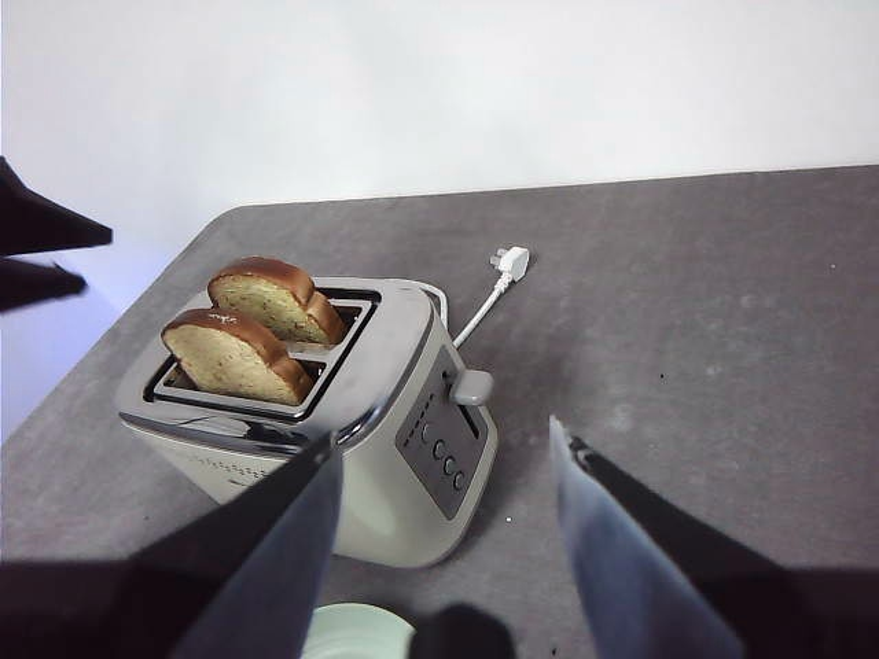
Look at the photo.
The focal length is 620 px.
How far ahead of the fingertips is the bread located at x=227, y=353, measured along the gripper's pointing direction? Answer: 27.8 cm
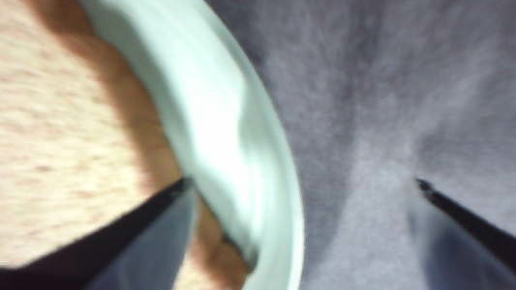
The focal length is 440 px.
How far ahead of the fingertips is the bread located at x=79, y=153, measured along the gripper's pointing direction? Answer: 1.7 cm
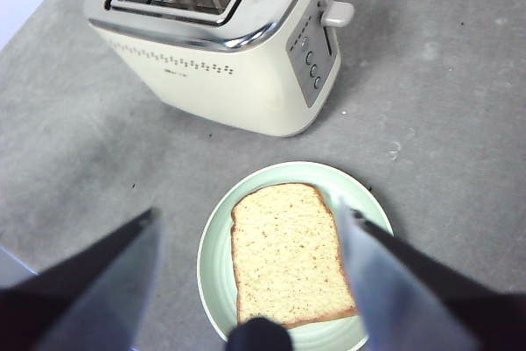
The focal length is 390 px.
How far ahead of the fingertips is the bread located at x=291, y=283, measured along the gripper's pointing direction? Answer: 18.6 cm
